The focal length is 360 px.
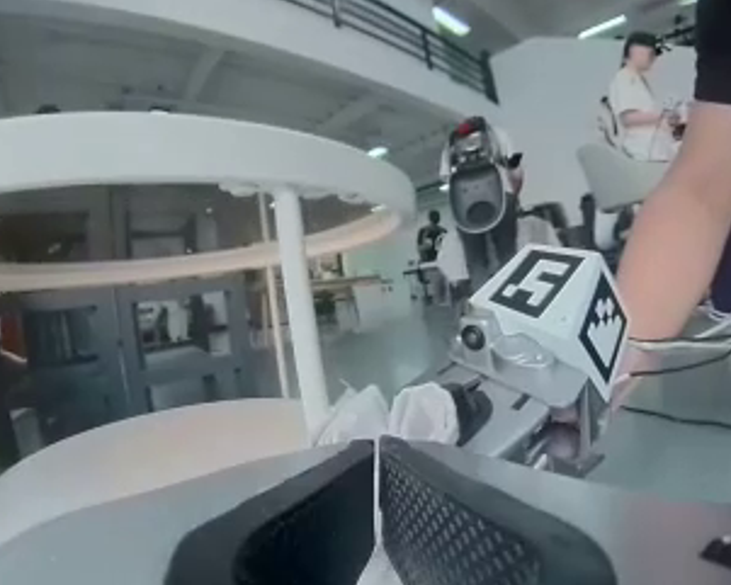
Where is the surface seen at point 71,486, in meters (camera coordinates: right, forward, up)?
(-0.314, 0.312, -0.216)

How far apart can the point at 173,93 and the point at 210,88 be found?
0.432 metres

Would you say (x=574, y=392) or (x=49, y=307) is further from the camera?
(x=49, y=307)

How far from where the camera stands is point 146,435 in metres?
0.471

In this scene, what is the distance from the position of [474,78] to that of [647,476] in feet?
19.698

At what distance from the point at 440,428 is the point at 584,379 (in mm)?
89

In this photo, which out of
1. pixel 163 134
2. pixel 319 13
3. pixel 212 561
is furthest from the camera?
pixel 319 13

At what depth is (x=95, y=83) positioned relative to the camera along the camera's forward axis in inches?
113.47

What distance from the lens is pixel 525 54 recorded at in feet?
15.392

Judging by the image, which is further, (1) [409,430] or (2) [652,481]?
(2) [652,481]

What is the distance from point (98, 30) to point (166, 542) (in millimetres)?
3797

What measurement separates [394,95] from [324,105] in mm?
944

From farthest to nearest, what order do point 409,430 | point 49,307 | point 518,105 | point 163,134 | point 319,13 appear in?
point 518,105 > point 319,13 > point 49,307 > point 409,430 > point 163,134

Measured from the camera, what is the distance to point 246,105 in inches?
153.39

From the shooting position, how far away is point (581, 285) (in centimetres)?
19.3

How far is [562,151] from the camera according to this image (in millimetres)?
4458

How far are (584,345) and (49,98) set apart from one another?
4814 millimetres

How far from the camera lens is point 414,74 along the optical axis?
3815 millimetres

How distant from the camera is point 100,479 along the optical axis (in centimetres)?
33.6

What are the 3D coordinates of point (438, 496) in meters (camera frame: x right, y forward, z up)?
(0.017, 0.082, -0.049)

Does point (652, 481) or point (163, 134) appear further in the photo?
point (652, 481)

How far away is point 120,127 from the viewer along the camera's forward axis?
4.57 inches

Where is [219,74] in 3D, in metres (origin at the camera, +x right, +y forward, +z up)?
(-1.488, 3.198, 2.204)
